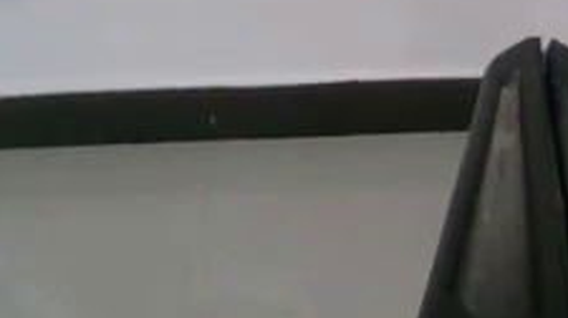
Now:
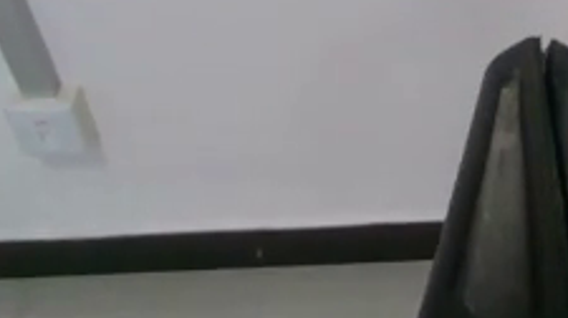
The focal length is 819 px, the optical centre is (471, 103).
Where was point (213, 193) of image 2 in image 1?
[152, 36]
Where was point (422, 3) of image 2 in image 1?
out of view
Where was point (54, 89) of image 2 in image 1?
out of view
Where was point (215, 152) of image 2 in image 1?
out of view
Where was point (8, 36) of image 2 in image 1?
out of view
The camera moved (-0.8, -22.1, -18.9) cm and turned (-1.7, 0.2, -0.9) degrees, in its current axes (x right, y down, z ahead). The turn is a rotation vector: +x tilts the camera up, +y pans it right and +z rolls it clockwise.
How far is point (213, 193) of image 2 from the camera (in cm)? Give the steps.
Same point in image 1: (152, 36)
Lens distortion: small
With the camera's turn undone = (152, 36) rotated by (1.7, -0.2, 0.9) degrees = (149, 6)
Shift in y = 6 - 193 = -187 px
Pixels from centre = 6 - 103 = -97 px
Depth = (focal length × move down - pixels from centre × move ahead) / shift = (819 × (-22.1) - (-97) × (-18.9)) / (-187) = (-18099.9 - 1833.3) / (-187) = -19933.2 / (-187) = 106.6 cm
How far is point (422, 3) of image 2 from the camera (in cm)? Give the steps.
Same point in image 1: out of view, so can't triangulate
Depth by eye ≈ 91.5 cm
